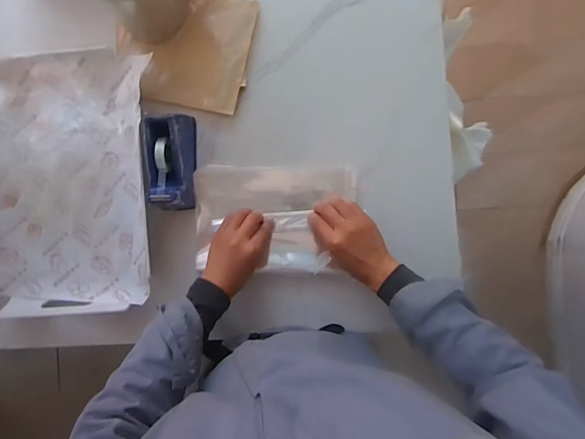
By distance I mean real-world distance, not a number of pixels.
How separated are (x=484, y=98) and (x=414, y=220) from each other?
4.795 ft

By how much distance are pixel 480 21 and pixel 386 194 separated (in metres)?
1.68

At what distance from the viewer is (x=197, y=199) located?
23.60 inches

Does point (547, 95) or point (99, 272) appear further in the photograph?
point (547, 95)

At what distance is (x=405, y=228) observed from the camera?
2.033 feet

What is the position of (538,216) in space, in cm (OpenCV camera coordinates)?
(92.5, -1.1, 155.9)

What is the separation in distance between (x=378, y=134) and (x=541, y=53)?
1522mm

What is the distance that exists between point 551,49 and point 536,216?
2.342 ft

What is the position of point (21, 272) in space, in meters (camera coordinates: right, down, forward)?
(-0.420, 0.082, 0.595)

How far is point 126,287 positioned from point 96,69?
0.33 metres

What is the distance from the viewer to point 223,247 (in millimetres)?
529

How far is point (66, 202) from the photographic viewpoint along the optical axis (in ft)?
1.96

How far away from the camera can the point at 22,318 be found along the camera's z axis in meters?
0.56

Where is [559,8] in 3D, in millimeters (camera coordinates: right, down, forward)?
(1121, -887, 1745)

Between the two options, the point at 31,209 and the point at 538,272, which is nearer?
the point at 31,209

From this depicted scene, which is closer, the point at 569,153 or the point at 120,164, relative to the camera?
the point at 120,164

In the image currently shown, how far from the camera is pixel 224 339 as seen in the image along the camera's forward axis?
23.82 inches

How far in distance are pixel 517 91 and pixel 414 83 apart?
1.40 m

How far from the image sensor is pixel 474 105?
6.023 feet

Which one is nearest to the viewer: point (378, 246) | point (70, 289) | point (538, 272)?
point (378, 246)

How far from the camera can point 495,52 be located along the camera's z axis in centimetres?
179.7

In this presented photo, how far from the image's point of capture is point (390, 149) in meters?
0.62

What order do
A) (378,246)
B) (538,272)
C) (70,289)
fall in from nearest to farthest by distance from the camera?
(378,246) < (70,289) < (538,272)
